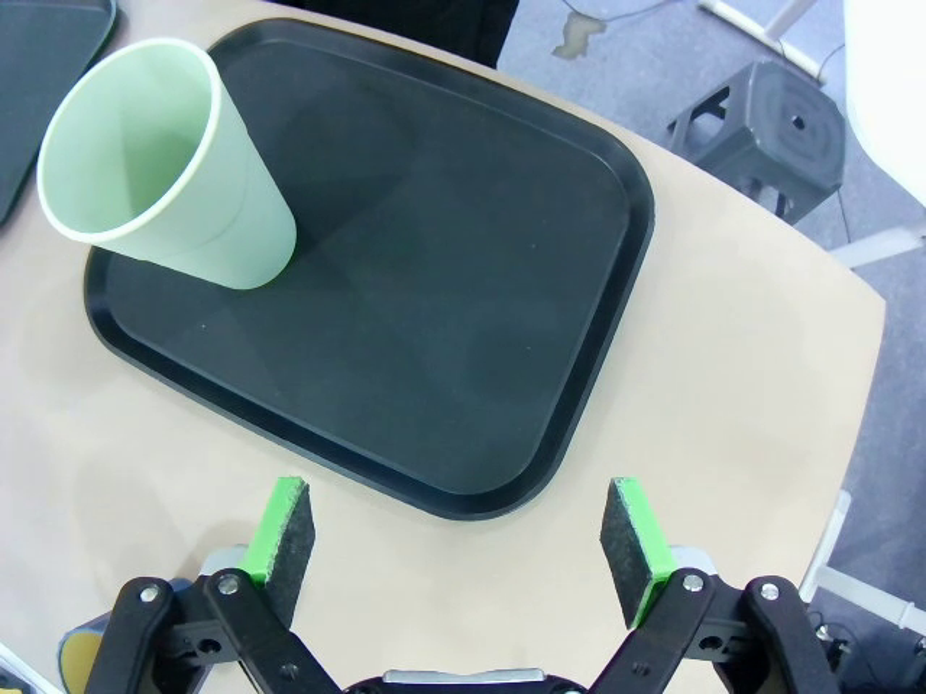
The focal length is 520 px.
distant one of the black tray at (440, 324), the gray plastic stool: gray plastic stool
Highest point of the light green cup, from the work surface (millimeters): 165
